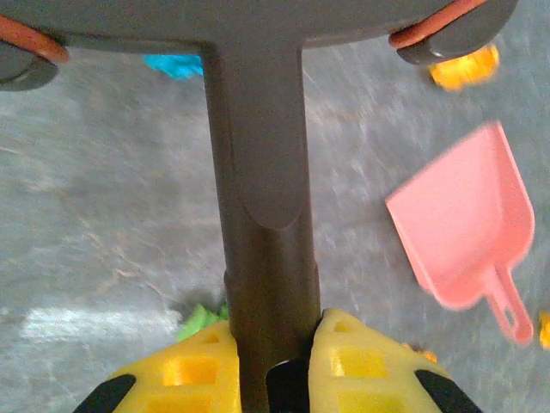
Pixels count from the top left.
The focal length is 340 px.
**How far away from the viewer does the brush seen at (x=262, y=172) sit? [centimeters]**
6.7cm

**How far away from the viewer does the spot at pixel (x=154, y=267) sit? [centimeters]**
22.0cm

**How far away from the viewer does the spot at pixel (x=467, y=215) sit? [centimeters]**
32.7cm

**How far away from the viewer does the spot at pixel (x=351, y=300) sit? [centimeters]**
29.2cm

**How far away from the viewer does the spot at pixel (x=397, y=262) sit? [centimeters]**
30.5cm

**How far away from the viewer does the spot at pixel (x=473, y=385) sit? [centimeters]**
39.4cm

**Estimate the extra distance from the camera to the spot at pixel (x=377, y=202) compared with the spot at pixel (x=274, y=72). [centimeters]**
22.0cm

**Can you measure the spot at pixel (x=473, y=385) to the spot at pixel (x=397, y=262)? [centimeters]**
22.0cm

